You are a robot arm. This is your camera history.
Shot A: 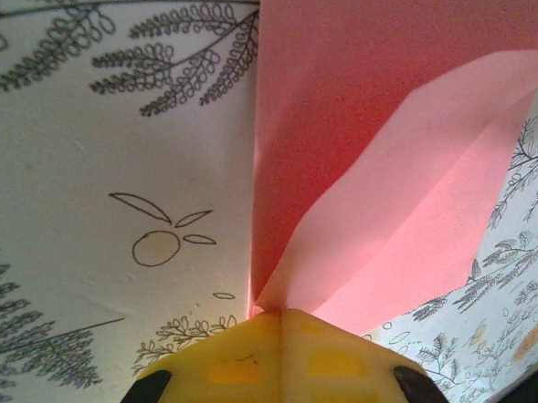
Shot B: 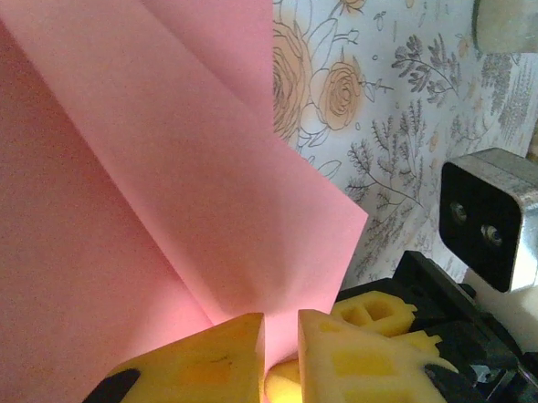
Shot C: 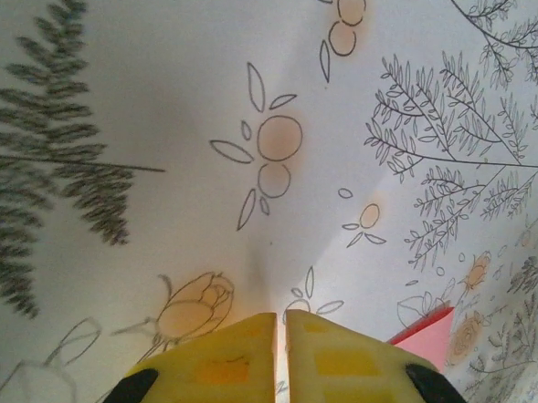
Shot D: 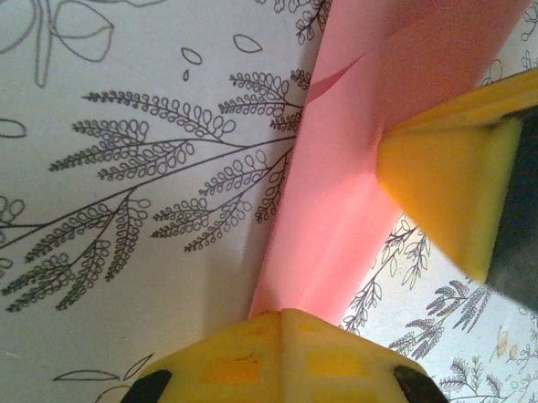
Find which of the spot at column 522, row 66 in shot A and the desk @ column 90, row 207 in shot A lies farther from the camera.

the spot at column 522, row 66 in shot A

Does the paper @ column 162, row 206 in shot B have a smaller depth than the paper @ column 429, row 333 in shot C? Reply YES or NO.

YES

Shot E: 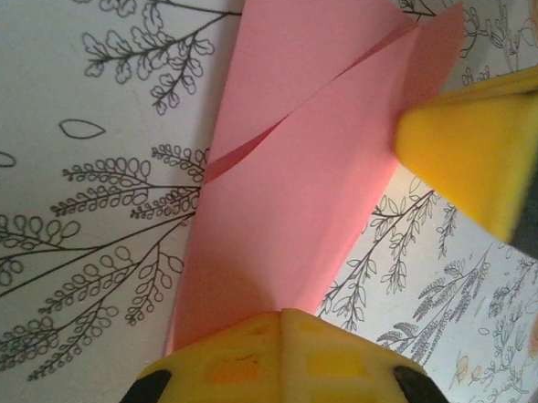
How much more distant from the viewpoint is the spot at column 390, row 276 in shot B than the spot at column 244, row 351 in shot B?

about 169 mm

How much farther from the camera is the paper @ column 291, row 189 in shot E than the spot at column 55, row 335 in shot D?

22 mm

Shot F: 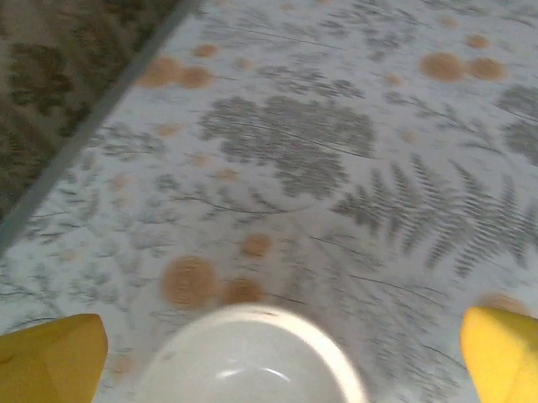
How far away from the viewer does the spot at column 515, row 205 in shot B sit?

about 109 mm

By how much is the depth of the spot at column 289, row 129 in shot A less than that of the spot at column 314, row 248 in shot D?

28 mm

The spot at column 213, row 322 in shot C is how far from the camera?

about 88 mm

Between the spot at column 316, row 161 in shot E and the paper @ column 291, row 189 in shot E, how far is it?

about 10 mm

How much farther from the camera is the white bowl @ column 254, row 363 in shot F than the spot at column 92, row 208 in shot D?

153 mm

